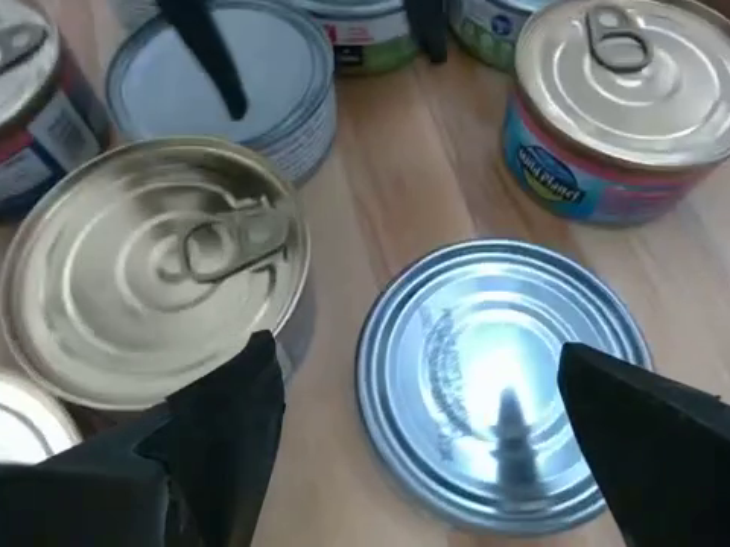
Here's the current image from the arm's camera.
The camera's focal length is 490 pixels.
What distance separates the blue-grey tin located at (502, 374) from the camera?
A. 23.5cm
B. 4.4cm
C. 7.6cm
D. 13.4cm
D. 13.4cm
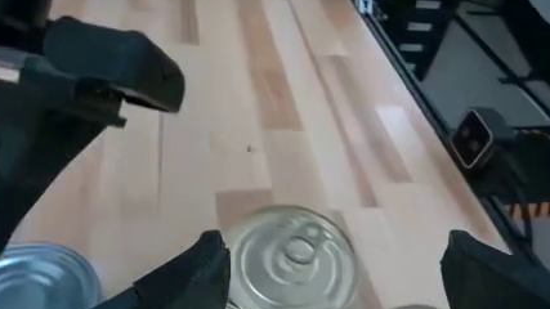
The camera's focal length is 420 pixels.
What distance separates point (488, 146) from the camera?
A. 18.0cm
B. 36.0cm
B. 36.0cm
